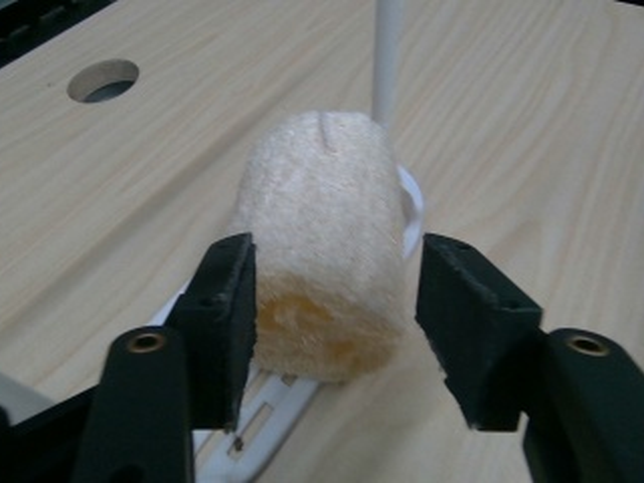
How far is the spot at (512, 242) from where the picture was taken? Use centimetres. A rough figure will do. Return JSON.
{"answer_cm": 20}
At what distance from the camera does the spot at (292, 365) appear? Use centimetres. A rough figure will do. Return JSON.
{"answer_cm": 15}
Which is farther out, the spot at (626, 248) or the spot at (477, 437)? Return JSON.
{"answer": "spot at (626, 248)"}
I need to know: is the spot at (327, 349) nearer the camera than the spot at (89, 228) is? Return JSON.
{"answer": true}
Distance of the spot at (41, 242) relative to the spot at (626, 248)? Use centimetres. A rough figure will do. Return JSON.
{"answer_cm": 28}
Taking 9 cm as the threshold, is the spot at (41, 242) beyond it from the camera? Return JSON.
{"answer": true}
